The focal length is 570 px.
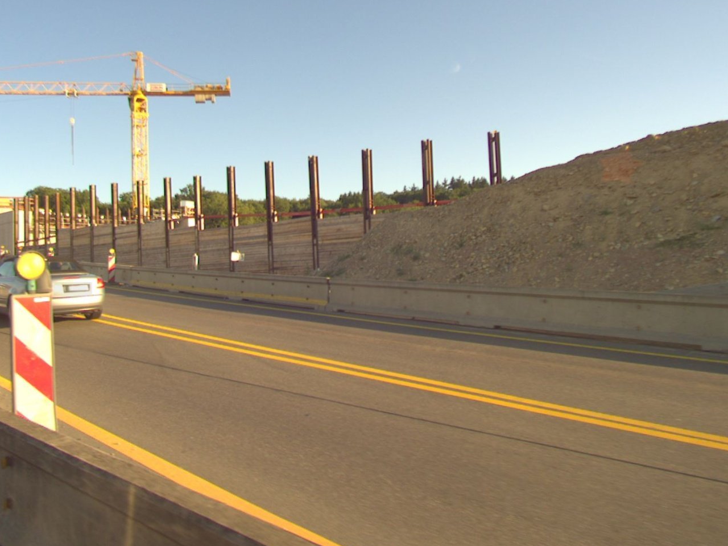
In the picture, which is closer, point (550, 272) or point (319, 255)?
point (550, 272)

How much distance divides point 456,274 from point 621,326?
704 centimetres

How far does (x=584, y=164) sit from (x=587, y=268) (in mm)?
5198

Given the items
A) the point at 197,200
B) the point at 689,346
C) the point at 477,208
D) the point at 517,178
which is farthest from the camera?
the point at 197,200

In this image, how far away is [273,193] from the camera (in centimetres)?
3027

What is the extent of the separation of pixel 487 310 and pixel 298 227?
18.8m

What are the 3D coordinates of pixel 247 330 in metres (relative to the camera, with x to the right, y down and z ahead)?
(-2.22, 1.06, 10.67)

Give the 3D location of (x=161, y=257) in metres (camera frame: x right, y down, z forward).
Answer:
(-13.13, -0.97, 35.51)

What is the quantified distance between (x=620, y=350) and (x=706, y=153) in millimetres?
10324

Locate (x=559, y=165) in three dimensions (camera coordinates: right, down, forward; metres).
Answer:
(6.31, -3.40, 19.13)

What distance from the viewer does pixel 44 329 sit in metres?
9.71

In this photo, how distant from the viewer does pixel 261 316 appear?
12.9 meters

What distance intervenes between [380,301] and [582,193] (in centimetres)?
814

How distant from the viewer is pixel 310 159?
2832 cm

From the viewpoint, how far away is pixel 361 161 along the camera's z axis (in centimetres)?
2664

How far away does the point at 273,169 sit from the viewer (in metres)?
30.3

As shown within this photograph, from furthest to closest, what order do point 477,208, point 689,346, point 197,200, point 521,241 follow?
point 197,200
point 477,208
point 521,241
point 689,346

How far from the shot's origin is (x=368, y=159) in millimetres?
26671

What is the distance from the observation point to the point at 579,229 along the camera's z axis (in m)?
16.1

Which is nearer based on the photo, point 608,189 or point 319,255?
point 608,189

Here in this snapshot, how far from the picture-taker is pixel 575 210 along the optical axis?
16832mm

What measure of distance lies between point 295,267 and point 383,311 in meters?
16.9

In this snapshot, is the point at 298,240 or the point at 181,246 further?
the point at 181,246
